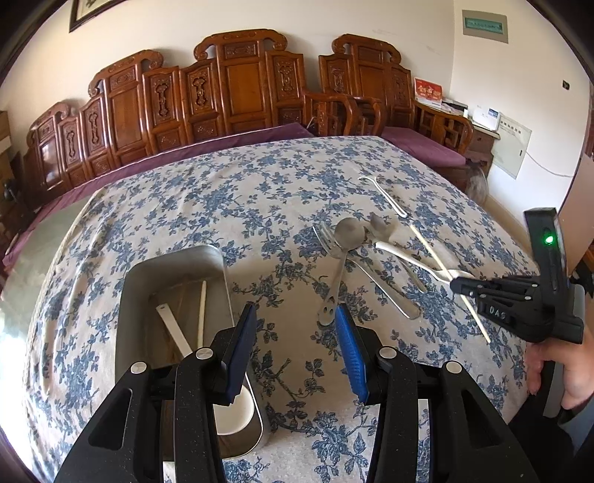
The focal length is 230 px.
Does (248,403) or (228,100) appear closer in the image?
(248,403)

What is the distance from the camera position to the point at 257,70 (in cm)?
95.2

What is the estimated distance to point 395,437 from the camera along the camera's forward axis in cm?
3.9

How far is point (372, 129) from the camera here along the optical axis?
2.615 ft

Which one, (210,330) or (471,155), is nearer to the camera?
(210,330)

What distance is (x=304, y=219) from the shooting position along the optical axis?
1.173ft

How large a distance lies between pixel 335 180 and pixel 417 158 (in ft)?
2.24

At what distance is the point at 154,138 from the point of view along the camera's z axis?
98.0 centimetres

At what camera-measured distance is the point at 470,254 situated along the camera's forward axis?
29.7cm

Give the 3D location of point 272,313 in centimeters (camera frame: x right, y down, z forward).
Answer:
(-2.6, 6.5, 24.1)

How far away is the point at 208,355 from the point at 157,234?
0.34m

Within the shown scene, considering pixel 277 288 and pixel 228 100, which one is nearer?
pixel 277 288

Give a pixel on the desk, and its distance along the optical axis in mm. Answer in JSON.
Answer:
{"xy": [230, 193], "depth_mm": 419}

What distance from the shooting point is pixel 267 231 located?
337mm

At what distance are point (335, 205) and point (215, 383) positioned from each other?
35.7cm

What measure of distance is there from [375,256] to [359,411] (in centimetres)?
20.0

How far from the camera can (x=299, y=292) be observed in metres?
0.26

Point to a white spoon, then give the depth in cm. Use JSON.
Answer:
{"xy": [174, 328], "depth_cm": 19.7}

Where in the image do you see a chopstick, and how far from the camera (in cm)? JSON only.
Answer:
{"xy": [202, 314], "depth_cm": 23.3}

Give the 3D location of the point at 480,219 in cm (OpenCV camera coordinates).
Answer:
(39.6, -7.1, 36.9)
